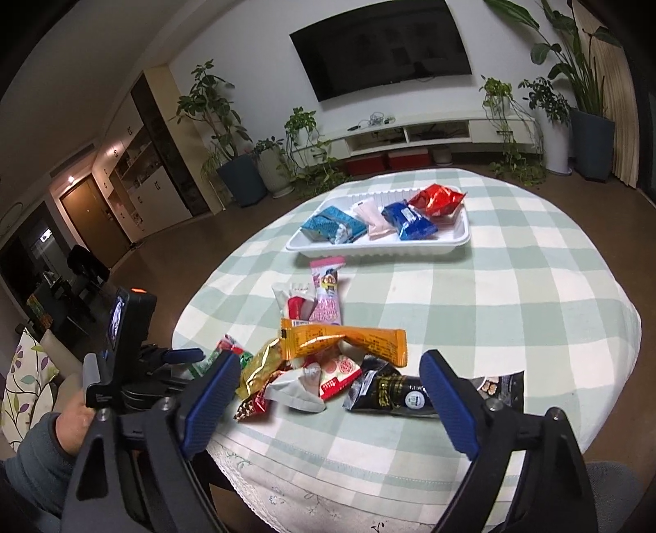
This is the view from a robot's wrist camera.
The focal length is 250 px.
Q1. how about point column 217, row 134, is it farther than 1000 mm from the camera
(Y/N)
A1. Y.

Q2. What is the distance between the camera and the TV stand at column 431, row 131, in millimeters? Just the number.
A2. 1650

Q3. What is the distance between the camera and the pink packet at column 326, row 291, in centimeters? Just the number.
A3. 29.0

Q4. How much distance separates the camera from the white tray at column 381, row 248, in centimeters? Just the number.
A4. 33.0

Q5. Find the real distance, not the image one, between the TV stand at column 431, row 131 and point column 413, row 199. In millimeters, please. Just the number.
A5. 1822

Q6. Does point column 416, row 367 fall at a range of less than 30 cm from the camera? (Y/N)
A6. Y.

